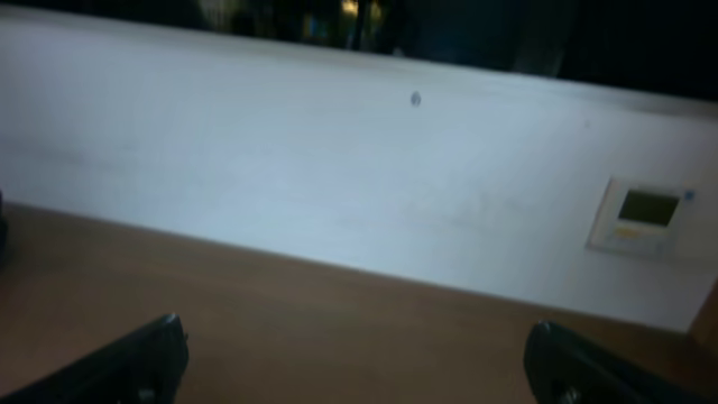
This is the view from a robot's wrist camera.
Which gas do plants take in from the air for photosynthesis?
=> Carbon dioxide
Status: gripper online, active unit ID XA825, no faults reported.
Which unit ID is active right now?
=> XA825
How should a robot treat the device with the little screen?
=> Press it only lightly and don't pull on it, since it looks fixed in place.
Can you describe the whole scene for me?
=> A plain brown surface runs along the bottom of a whitish wall, and a dark window-like area with a few faint lights sits above it. A pale device with a dark screen is mounted on the wall at the right. Two dark gripper fingers reach in from the lower corners, and the image is dim and blurry.
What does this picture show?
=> It shows a dim, blurry view of a brown surface against a pale wall with a small control panel on it, with two dark gripper fingers at the bottom.
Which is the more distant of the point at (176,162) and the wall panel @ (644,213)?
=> the point at (176,162)
